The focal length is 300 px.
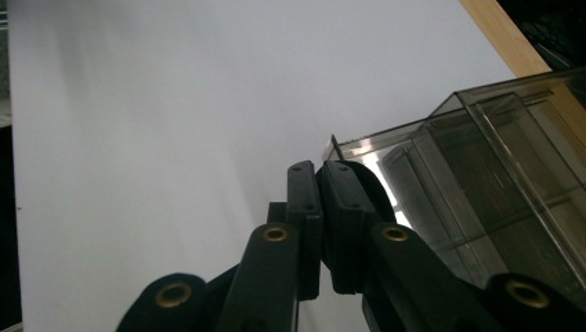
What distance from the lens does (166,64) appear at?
0.28 m

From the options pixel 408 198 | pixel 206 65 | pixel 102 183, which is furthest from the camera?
pixel 206 65

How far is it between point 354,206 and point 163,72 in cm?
25.4

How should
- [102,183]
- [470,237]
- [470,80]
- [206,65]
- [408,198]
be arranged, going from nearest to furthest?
[470,237], [102,183], [408,198], [206,65], [470,80]

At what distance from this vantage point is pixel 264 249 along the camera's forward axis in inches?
2.60

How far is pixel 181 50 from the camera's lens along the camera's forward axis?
284 millimetres

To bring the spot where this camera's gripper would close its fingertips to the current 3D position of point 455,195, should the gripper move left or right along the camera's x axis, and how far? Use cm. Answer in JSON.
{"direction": "right", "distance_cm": 10.3}

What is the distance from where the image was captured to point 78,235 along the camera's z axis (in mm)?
207

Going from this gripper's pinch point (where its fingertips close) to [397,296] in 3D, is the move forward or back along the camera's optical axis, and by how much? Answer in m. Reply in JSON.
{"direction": "back", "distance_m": 0.056}

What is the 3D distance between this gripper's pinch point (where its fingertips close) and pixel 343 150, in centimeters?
6.4

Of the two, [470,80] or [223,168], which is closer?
[223,168]

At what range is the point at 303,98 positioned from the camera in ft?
0.95

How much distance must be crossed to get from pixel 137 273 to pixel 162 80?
16.3 cm

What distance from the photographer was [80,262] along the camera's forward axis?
201 mm

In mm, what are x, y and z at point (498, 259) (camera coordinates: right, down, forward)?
(128, 57, 184)

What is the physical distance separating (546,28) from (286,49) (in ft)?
5.84

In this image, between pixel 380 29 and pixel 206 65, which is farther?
pixel 380 29

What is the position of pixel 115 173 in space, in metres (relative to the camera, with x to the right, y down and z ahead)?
(-0.135, 0.005, 0.228)

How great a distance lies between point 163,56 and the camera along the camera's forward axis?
278 mm

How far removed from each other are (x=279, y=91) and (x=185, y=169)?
114 mm

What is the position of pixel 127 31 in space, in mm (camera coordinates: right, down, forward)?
(-155, -128, 282)

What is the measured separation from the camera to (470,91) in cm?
18.4

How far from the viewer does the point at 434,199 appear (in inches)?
8.78

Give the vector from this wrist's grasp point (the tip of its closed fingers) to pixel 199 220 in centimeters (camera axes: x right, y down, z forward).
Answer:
(-7.8, 3.2, 11.4)

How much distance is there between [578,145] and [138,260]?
0.34 metres

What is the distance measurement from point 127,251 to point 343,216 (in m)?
0.19
